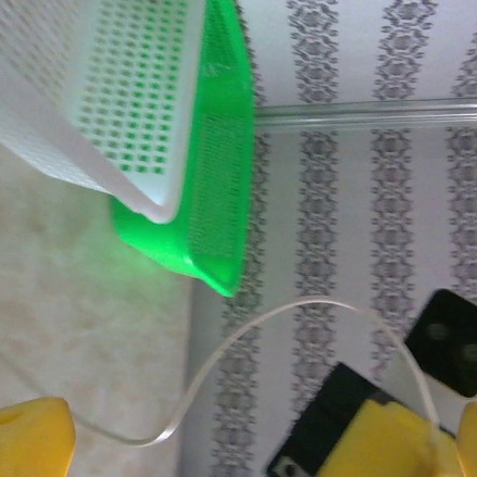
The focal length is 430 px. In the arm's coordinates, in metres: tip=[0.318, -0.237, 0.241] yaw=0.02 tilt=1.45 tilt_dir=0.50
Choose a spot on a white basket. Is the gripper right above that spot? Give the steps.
White basket: pixel (19, 54)
Going straight down, the gripper lands: left of the image
Gap right in the image ~ 0.186 m
Gap up in the image ~ 0.193 m
Image right, in the arm's axes = (cos(yaw), sin(yaw)) = (cos(0.02), sin(0.02)) = (1.000, 0.020)
Image up, in the arm's axes = (-sin(yaw), cos(yaw)) = (-0.020, 1.000)
Move = gap right * image right + gap up * image up = 0.186 * (1.000, 0.020) + 0.193 * (-0.020, 1.000) = (0.182, 0.197) m
Target = tip + move = (0.318, -0.237) + (0.182, 0.197) = (0.500, -0.040) m
Distance to move = sqrt(0.182**2 + 0.197**2) = 0.268 m
Lined up (within 0.02 m)? 0.268 >= 0.02, so no
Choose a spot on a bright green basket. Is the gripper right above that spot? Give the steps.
Bright green basket: pixel (179, 250)
Going straight down, the gripper lands: left of the image
Gap right in the image ~ 0.308 m
Gap up in the image ~ 0.055 m
Image right, in the arm's axes = (cos(yaw), sin(yaw)) = (cos(0.02), sin(0.02)) = (1.000, 0.020)
Image up, in the arm's axes = (-sin(yaw), cos(yaw)) = (-0.020, 1.000)
Move = gap right * image right + gap up * image up = 0.308 * (1.000, 0.020) + 0.055 * (-0.020, 1.000) = (0.307, 0.061) m
Target = tip + move = (0.318, -0.237) + (0.307, 0.061) = (0.625, -0.176) m
Distance to move = sqrt(0.307**2 + 0.061**2) = 0.313 m
Lined up (within 0.02 m)? 0.313 >= 0.02, so no
